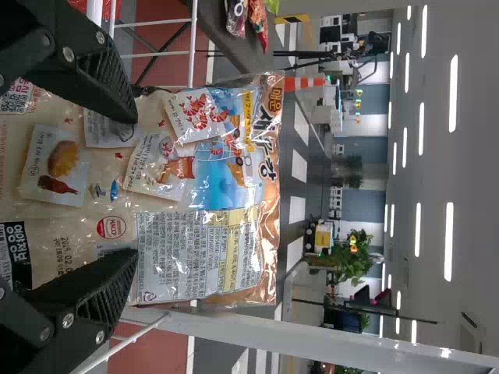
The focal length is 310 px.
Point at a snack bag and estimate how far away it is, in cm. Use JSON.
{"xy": [177, 186], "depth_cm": 17.7}
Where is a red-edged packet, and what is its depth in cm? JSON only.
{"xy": [257, 15], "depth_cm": 105.0}
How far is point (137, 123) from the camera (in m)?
0.17
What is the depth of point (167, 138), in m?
0.17
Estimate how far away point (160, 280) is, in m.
0.17
